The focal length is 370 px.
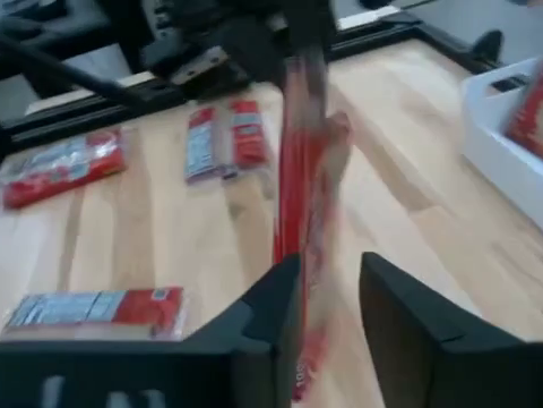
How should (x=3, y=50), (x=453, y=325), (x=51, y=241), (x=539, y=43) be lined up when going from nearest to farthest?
(x=453, y=325) < (x=51, y=241) < (x=3, y=50) < (x=539, y=43)

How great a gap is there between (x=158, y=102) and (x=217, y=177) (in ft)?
0.735

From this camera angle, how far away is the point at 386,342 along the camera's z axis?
0.080 m

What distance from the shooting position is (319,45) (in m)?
0.228

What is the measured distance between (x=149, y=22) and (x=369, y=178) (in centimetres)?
72.7

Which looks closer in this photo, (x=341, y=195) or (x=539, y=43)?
(x=341, y=195)

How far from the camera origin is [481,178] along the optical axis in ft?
1.238

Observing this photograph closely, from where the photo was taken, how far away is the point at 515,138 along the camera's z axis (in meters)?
0.396

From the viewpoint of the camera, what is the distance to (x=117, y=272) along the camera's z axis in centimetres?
38.5

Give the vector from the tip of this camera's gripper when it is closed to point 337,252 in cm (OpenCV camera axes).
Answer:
(4.6, 2.7, 24.1)

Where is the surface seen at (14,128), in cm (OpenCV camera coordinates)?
(-40.9, -12.0, 61.0)

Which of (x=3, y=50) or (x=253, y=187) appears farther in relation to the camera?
(x=3, y=50)

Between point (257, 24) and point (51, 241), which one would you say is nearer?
point (257, 24)

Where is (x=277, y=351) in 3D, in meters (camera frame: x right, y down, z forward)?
(0.001, 0.025, 0.062)

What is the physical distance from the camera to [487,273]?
29.7cm

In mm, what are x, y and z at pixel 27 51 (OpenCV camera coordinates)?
(-330, -207, 519)

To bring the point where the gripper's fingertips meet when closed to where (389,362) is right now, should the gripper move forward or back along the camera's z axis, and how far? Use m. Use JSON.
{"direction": "back", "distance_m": 0.030}

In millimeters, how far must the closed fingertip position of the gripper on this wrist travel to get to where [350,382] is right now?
191

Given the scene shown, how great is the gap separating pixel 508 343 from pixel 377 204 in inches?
13.22

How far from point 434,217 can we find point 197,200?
0.264 metres

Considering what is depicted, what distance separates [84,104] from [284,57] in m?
0.514

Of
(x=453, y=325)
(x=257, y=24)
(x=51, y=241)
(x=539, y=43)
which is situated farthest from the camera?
(x=539, y=43)

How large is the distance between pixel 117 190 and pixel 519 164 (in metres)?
0.454

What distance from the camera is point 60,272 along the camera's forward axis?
400 millimetres

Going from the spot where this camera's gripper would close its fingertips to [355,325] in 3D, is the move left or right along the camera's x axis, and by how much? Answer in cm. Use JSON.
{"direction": "right", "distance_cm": 5.0}

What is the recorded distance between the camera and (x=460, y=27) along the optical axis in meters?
2.452

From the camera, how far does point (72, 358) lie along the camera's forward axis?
3.5cm
